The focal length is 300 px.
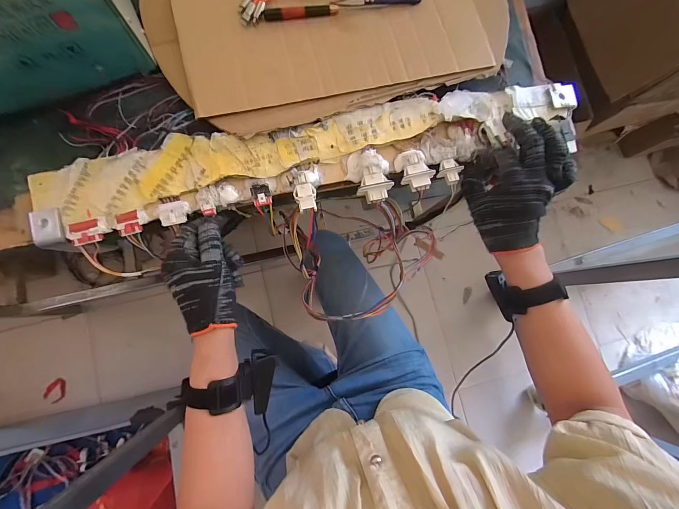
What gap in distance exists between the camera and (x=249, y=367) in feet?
1.18

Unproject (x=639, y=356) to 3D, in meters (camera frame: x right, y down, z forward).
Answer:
(1.094, 0.371, 1.112)

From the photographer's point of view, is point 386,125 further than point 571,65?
No

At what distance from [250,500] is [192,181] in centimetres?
36.0

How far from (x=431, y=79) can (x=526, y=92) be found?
137 mm

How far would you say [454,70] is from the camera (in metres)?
0.40

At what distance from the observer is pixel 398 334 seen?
584mm

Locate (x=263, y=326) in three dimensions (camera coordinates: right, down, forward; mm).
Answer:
(-177, 169, 713)

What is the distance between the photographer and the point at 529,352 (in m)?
0.39

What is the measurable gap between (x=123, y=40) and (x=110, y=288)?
748 mm

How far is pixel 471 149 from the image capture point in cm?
38.4

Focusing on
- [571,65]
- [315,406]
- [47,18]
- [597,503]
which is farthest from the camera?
[571,65]

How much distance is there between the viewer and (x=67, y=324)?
1.04 metres

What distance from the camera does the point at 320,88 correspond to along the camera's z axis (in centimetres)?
37.9

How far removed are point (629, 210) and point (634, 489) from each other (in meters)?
1.44

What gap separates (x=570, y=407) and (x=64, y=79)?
0.69m

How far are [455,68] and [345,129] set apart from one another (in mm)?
170

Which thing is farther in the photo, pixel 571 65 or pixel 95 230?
pixel 571 65

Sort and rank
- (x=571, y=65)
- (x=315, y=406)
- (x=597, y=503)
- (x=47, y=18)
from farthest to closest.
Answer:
(x=571, y=65)
(x=315, y=406)
(x=47, y=18)
(x=597, y=503)

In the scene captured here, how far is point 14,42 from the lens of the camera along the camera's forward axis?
11.56 inches

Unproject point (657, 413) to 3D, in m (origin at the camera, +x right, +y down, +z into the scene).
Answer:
(1.151, 0.576, 1.103)

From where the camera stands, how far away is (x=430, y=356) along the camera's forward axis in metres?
1.14

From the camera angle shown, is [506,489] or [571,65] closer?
[506,489]
